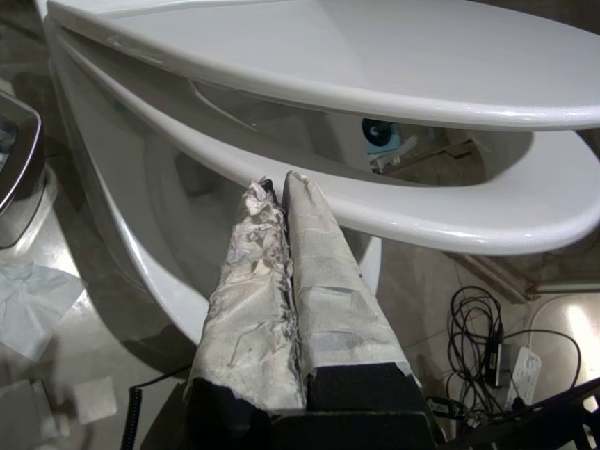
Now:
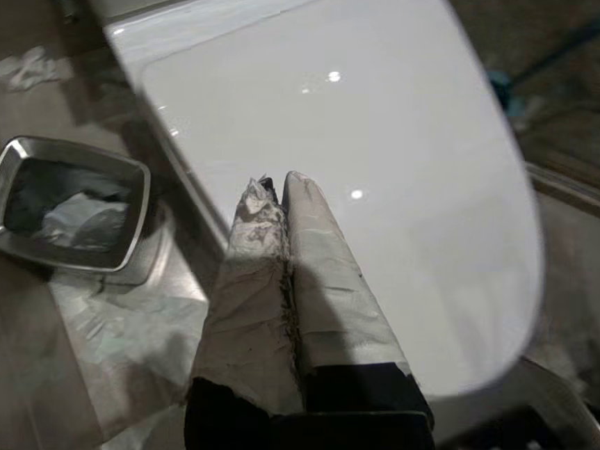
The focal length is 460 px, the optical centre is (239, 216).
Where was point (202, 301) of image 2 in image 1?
[73, 275]
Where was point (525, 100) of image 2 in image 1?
[403, 139]
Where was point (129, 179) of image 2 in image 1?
[18, 125]
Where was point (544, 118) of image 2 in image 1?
[416, 156]
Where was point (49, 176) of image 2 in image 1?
out of view
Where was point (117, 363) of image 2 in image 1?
out of view
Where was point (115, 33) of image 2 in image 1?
out of view
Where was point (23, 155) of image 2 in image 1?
out of view
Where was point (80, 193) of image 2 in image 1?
out of view
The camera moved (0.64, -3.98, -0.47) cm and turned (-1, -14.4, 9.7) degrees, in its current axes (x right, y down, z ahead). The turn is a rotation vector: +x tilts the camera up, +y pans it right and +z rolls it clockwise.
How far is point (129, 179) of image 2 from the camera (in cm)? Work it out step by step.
Match in image 1: (18, 125)
Lens distortion: small
Without the rotation = (18, 125) rotated by (1, 14.4, -9.7) degrees = (135, 151)
Shift in y = 151 − 179 = -28 px
Pixels from centre = 151 − 216 = -65 px
Depth = (focal length × move down − pixels from centre × move ahead) / shift = (460 × (-3.98) − (-65) × (-0.47)) / (-28) = (-1830.8 − 30.55) / (-28) = -1861.35 / (-28) = 66.5 cm
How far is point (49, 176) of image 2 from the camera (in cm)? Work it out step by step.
Match in image 1: out of view, so can't triangulate
Estimated depth ≈ 71.5 cm
